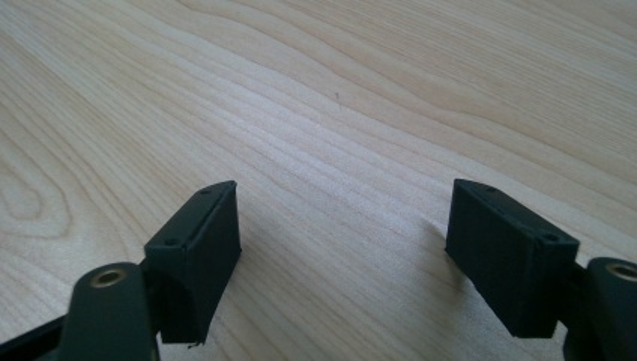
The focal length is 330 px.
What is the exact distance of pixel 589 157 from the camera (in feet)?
0.402

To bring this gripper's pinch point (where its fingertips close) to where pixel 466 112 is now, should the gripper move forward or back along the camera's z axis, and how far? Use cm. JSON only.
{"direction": "forward", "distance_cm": 2.1}

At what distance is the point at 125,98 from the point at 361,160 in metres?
0.102

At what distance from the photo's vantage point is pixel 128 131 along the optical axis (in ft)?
0.419

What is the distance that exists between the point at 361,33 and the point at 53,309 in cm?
16.1

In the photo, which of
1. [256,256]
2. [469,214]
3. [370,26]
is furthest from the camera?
[370,26]

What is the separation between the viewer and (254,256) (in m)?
0.103

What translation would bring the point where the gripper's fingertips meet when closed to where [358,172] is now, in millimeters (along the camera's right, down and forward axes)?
(6, -12, 7)

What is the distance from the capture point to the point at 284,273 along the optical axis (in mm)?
101

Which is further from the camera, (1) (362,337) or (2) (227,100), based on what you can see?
(2) (227,100)

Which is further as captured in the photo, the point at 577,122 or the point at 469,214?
the point at 577,122

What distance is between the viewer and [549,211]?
0.111 meters

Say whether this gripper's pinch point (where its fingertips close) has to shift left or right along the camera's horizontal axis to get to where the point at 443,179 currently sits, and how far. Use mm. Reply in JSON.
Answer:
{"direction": "right", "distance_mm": 37}

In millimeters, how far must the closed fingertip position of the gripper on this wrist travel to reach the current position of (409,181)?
26

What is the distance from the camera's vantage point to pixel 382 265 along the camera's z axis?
102 mm

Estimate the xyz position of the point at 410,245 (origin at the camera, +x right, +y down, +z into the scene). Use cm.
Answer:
(3.0, 2.1, 10.5)

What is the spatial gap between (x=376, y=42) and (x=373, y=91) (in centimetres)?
3.2

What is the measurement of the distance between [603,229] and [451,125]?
2.40 inches

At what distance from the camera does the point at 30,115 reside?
132 millimetres

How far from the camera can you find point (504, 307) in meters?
0.069

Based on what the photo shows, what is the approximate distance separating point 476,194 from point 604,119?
0.321ft

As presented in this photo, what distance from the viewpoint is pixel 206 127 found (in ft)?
0.424

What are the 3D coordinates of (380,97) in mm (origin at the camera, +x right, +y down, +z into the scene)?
(27, -36, 138)

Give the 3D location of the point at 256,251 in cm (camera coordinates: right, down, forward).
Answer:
(-1.9, 2.2, 10.4)

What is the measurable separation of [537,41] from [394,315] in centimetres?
14.9

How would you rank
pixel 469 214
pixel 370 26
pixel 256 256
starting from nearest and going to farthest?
pixel 469 214
pixel 256 256
pixel 370 26

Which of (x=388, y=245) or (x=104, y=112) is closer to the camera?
(x=388, y=245)
